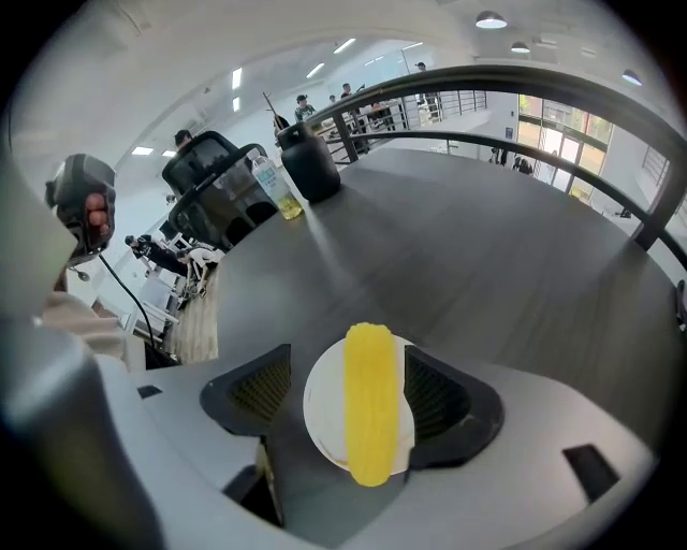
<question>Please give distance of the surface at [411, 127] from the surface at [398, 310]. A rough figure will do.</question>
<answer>roughly 469 centimetres</answer>
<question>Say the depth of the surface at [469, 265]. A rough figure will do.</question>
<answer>roughly 20 centimetres</answer>
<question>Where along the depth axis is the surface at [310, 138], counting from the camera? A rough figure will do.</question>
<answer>roughly 37 centimetres</answer>
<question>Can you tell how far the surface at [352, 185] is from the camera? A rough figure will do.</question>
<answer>roughly 49 centimetres</answer>
